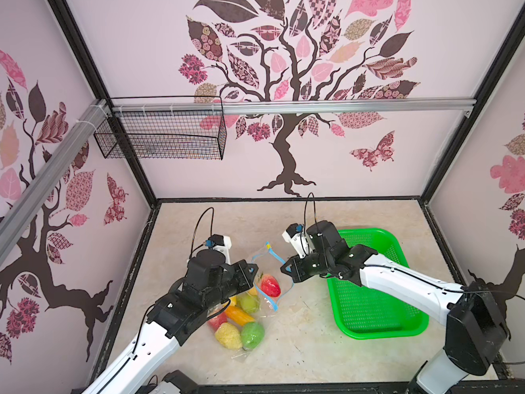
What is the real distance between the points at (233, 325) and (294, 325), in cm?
18.9
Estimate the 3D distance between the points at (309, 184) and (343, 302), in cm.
52.7
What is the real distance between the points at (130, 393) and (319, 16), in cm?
94.5
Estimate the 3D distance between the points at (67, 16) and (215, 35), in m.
0.369
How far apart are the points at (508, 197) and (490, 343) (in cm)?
56.7
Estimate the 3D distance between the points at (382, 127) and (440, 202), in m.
0.441
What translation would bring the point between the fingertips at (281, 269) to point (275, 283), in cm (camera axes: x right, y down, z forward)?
-1.7, 4.1, 0.8
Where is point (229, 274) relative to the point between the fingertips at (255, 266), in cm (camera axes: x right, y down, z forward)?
-5.0, 0.3, -10.5
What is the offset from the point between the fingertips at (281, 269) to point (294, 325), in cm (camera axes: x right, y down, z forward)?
4.1, 18.8, 7.2
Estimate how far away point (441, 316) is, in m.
0.477
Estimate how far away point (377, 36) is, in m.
0.801
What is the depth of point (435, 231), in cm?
118.6
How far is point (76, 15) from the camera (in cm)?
75.1
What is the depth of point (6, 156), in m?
0.594
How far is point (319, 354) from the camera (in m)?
0.843
